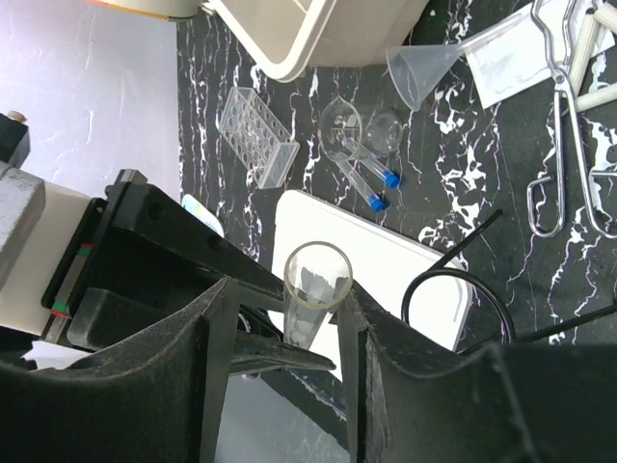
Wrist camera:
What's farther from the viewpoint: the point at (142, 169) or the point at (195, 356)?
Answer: point at (142, 169)
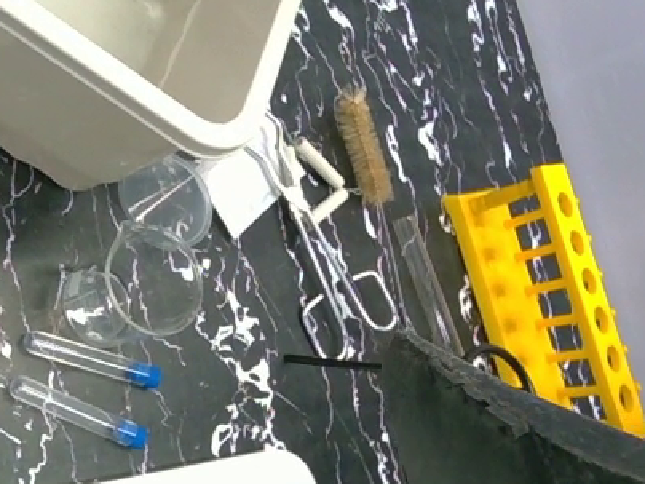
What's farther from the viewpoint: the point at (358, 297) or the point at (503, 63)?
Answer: point at (503, 63)
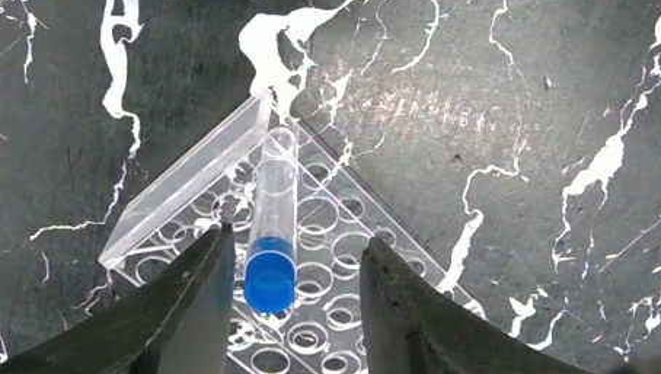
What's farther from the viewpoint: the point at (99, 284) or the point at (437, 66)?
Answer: point at (99, 284)
